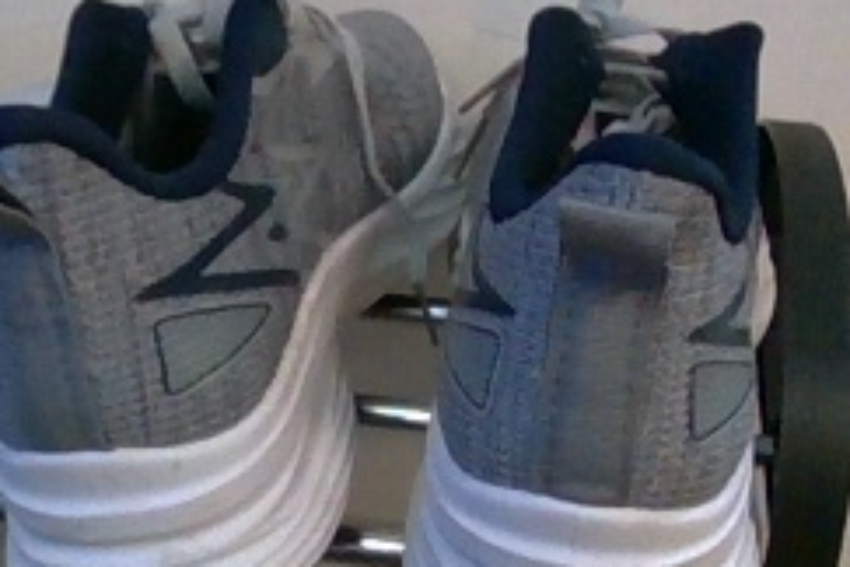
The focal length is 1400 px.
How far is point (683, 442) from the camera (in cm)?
30.2
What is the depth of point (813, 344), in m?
0.31
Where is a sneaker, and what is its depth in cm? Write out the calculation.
Location: (582, 540)
Opposite edges: (455, 291), (751, 346)
Span in the image = sqrt((751 - 455)**2 + (346 - 291)**2) = 301 px
Actual span ~ 6.7 cm
Depth = focal length * actual span / span in the image = 1400 * 6.7 / 301 = 31.2 cm
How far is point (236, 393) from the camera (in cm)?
33.4
